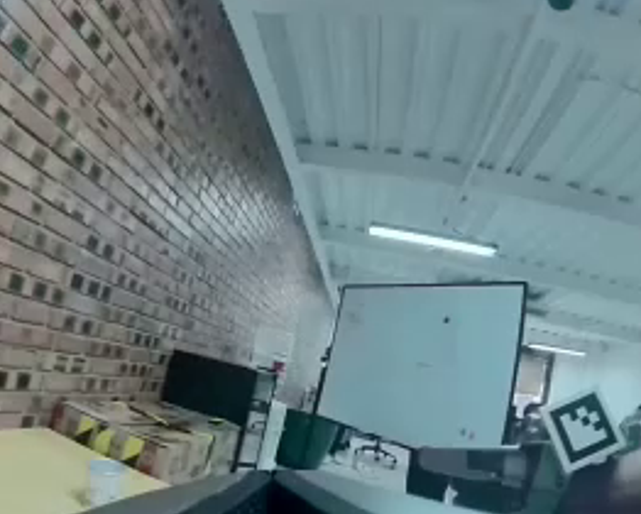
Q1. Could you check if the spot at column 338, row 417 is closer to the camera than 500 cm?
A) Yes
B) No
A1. A) Yes

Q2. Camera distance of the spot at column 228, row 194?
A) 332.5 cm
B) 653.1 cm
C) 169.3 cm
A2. C) 169.3 cm

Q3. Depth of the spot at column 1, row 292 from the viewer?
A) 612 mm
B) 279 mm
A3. A) 612 mm

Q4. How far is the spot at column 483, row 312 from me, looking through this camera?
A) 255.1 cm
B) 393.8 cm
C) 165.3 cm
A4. C) 165.3 cm

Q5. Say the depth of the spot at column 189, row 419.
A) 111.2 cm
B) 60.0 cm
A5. A) 111.2 cm

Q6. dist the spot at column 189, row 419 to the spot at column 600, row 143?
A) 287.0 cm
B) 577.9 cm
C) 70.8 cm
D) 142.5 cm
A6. A) 287.0 cm

